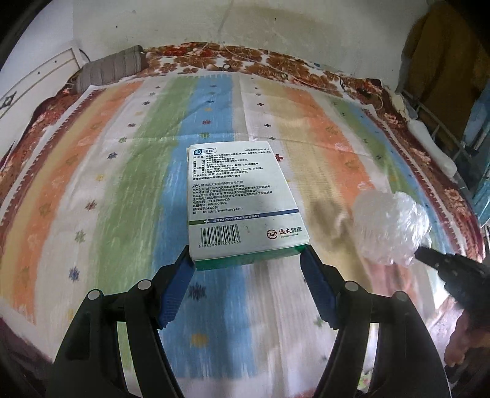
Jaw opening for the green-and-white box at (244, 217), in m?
0.069 metres
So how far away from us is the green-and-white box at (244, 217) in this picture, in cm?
11.1 centimetres
